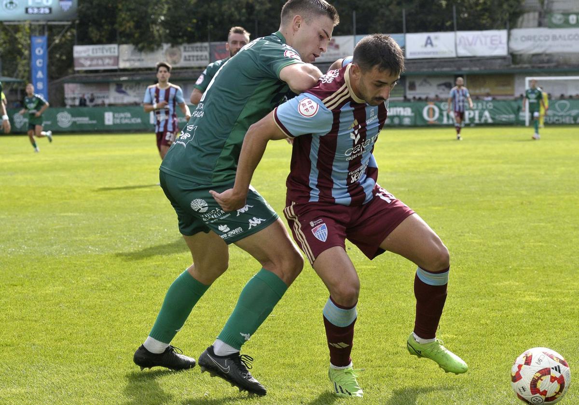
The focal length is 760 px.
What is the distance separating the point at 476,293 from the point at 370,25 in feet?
162

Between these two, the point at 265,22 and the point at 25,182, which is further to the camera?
the point at 265,22

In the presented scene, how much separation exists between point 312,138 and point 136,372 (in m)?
1.71

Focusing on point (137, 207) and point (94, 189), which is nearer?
point (137, 207)

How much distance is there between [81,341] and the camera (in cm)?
489

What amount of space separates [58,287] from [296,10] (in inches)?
138

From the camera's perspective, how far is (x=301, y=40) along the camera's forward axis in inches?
162

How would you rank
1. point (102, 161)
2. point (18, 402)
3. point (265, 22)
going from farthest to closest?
1. point (265, 22)
2. point (102, 161)
3. point (18, 402)

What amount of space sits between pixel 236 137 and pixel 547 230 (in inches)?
231

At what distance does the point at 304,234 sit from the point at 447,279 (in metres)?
0.87

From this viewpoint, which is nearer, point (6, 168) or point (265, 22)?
point (6, 168)

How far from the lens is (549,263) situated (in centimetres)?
706

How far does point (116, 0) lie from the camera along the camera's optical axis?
55625 millimetres

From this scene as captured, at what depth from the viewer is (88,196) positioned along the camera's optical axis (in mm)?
13078

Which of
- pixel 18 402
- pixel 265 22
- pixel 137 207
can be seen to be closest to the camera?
pixel 18 402

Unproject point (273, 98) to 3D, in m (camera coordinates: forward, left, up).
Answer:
(4.09, 0.09, 0.56)

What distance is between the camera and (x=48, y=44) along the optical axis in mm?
58688

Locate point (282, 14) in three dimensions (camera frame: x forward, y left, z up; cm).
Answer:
(418, 4, 104)

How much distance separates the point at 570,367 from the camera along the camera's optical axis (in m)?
4.23

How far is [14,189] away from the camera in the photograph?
1444cm

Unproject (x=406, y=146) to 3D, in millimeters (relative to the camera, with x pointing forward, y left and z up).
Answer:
(25078, -3878, 1863)

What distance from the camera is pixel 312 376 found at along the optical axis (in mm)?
4230

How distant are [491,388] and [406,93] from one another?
156ft
